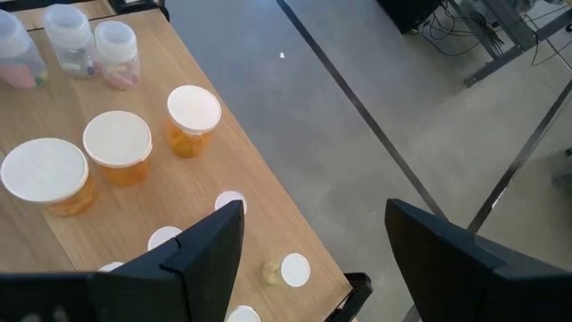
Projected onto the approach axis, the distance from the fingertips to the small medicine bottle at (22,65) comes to 0.152 metres.
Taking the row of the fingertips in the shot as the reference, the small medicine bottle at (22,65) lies above it.
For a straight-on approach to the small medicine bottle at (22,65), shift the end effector 0.232 metres left and 0.048 metres up.
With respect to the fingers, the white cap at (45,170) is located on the left.
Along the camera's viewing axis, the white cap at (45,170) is 0.192 metres out.
